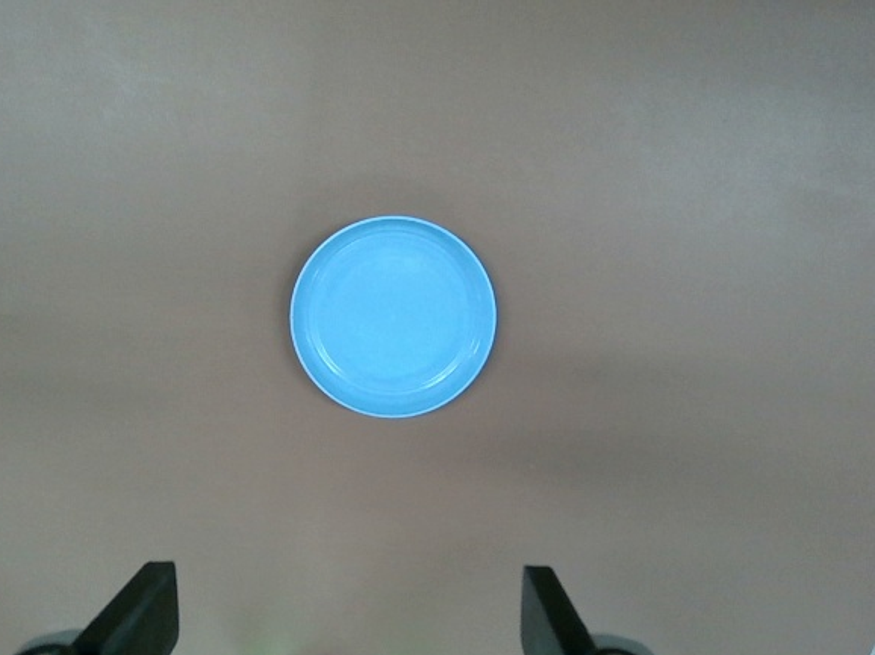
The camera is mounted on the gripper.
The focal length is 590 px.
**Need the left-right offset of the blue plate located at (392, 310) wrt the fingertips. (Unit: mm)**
right by 13 mm

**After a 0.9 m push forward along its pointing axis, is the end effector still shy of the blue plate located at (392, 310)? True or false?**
false

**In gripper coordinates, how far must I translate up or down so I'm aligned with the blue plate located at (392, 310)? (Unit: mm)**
up by 65 mm

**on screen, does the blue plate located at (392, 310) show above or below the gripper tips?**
above

